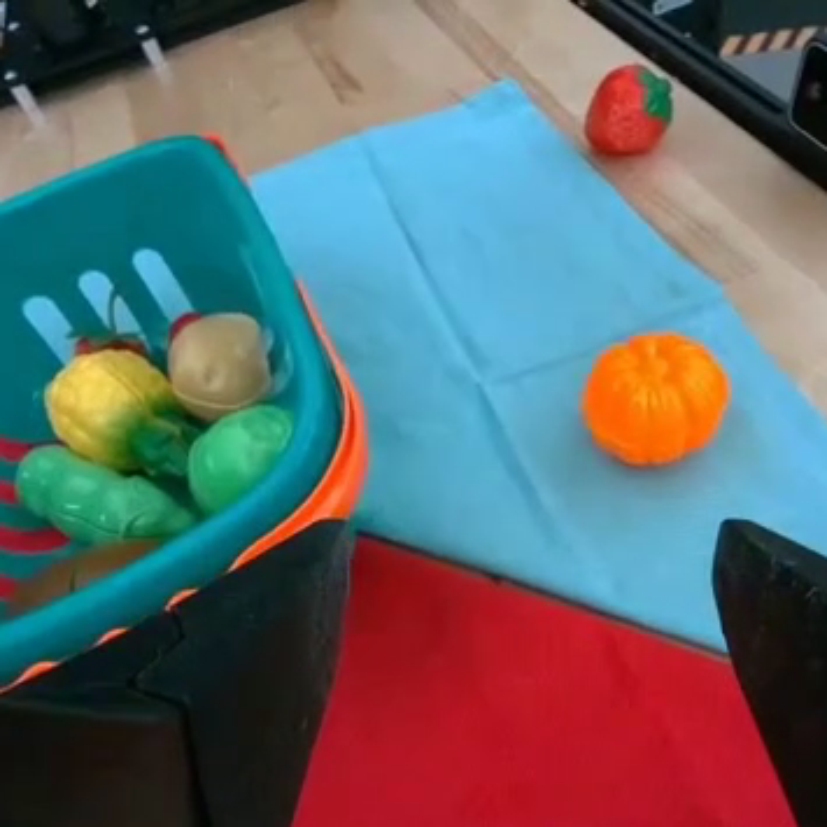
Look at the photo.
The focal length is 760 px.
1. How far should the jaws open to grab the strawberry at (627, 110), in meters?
0.044 meters
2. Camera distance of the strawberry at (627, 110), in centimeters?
39.4 centimeters
